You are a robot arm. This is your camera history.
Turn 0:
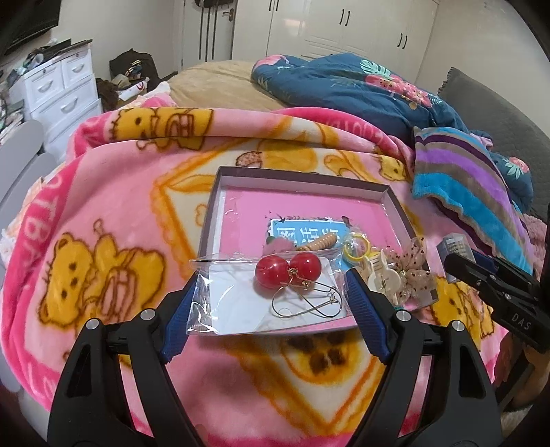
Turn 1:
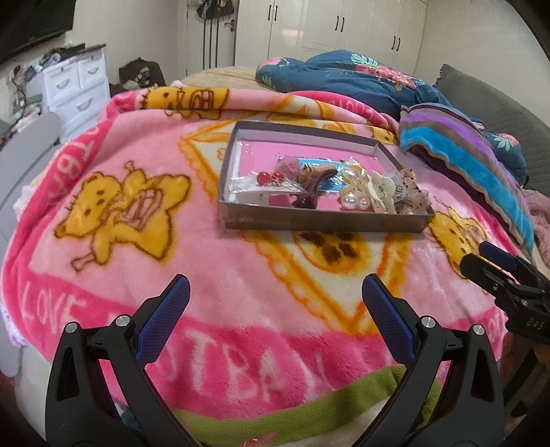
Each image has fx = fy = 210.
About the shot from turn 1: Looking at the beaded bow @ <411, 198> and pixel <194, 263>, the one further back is the beaded bow @ <411, 198>.
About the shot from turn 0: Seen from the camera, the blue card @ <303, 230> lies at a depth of 0.295 m.
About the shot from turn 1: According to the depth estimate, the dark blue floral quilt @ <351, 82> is 0.545 m from the camera.
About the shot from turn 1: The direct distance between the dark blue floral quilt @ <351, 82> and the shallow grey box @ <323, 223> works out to 0.572 m.
